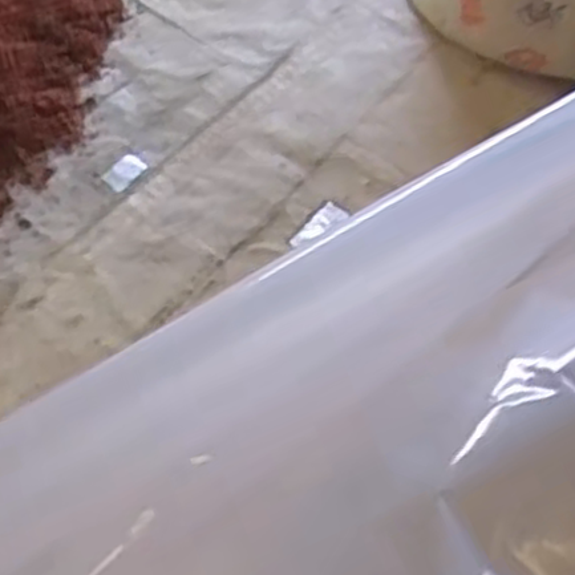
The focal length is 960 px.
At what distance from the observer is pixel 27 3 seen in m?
1.843

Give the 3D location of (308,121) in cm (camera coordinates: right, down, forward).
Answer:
(4.2, -32.3, 185.0)

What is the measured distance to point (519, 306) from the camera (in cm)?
39.1

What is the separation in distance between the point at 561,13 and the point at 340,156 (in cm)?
47.7

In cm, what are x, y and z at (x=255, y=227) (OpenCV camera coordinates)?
(-5.7, -10.9, 173.6)

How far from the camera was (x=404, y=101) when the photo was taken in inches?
75.28

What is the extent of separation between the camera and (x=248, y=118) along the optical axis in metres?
1.838

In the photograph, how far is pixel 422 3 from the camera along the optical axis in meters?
1.987

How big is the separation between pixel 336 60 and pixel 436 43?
23.2 cm

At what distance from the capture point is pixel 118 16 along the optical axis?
6.316 ft

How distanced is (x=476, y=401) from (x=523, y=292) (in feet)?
0.196

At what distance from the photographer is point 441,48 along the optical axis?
78.56 inches

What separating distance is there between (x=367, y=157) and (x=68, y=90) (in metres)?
0.577

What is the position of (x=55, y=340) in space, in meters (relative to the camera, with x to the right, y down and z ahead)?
(-0.376, 0.085, 1.568)

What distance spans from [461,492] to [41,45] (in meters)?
1.655

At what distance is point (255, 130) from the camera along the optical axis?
1.829 m

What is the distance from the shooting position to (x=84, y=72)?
71.99 inches
